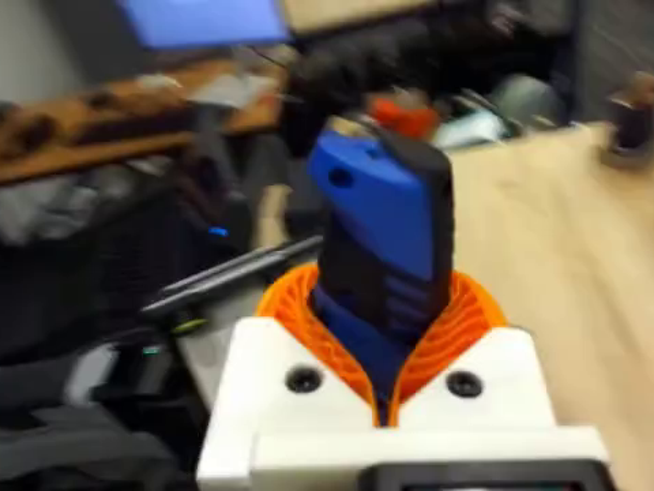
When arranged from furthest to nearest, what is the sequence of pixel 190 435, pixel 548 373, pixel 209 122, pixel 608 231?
1. pixel 209 122
2. pixel 608 231
3. pixel 548 373
4. pixel 190 435

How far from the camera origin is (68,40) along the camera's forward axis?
3255 millimetres

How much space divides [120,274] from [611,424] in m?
0.74

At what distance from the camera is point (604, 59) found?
103.81 inches

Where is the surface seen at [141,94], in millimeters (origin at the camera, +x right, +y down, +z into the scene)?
(-620, -506, 1717)

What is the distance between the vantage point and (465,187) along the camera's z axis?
80.4cm

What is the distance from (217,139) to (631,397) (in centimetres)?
72.1

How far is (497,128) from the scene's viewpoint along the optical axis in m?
0.93

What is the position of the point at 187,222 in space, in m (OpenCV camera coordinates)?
(-0.248, -0.041, 0.913)

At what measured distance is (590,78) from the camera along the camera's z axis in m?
2.52

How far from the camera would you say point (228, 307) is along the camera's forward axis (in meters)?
0.34

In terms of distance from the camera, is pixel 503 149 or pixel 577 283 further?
pixel 503 149

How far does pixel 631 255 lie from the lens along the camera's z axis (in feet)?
2.04

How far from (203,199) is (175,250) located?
0.10 metres

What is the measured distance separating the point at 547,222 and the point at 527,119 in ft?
1.32

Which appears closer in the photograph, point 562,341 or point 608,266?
point 562,341

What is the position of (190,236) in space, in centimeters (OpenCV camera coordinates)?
(-23.4, -1.6, 87.9)

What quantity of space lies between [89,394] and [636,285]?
0.60 metres

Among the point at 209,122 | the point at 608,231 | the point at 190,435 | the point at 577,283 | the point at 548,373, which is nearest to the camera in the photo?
the point at 190,435

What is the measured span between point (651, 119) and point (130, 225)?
898 millimetres

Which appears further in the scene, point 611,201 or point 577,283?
point 611,201

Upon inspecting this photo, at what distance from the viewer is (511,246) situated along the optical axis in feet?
2.25

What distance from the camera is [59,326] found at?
819mm
